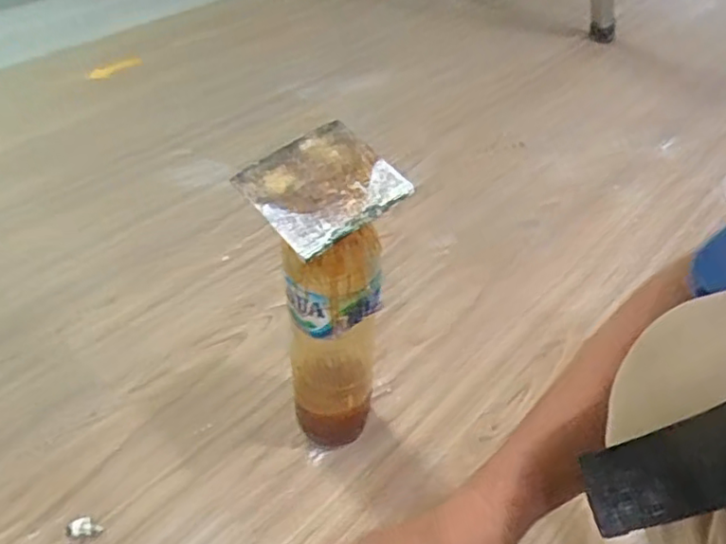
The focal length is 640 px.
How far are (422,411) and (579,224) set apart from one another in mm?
421

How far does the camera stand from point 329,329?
0.55 m

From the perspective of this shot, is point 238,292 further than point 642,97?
No

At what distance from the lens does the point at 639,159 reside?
3.678ft

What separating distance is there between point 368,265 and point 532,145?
71.0cm

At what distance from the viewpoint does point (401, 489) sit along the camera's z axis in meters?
0.65

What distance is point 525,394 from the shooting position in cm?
73.8

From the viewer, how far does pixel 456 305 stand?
2.768ft

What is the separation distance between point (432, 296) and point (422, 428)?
0.21 meters

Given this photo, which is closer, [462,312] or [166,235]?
[462,312]

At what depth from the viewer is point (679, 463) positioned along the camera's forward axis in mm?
265

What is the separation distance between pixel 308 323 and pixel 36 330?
41.9cm

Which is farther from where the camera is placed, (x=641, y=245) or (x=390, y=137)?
(x=390, y=137)

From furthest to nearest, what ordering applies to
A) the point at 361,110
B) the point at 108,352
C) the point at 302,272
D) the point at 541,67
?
the point at 541,67
the point at 361,110
the point at 108,352
the point at 302,272

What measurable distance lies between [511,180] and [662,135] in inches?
14.29

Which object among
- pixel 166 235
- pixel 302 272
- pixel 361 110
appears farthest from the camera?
pixel 361 110

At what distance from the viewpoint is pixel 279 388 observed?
0.73m

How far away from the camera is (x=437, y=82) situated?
1289 mm

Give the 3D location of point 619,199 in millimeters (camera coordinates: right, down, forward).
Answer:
(412, -116, 1034)

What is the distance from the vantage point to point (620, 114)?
1242mm

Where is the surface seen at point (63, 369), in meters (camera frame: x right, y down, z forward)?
(-0.345, 0.112, 0.740)

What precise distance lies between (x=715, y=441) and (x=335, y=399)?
0.41 m

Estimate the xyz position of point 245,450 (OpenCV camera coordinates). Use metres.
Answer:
(-0.124, 0.188, 0.678)
